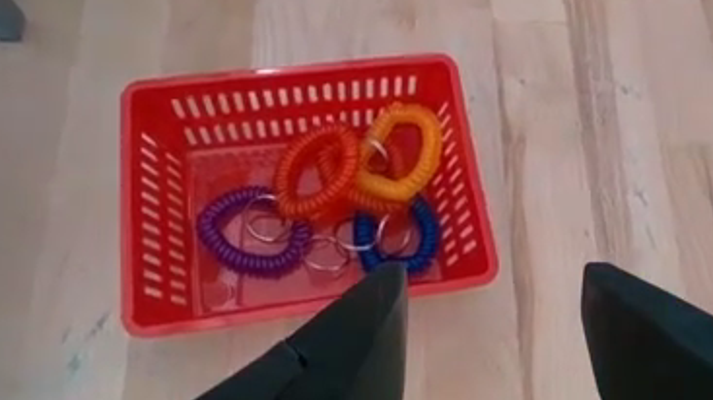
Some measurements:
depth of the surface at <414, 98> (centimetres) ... 31.7
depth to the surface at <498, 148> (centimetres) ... 34.6
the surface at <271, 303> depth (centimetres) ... 31.6
